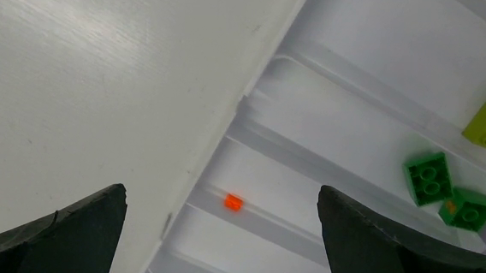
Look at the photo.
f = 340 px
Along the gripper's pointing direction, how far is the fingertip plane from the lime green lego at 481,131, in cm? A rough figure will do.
11 cm along the approach axis.
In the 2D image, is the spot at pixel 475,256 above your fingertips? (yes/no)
No.
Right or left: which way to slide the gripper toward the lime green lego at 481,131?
Right for the lime green lego at 481,131.
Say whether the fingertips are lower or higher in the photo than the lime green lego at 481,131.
In the photo, the fingertips appear lower than the lime green lego at 481,131.
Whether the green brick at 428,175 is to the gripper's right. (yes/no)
yes
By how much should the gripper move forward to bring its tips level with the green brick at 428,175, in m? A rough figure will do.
About 0.09 m along the axis.
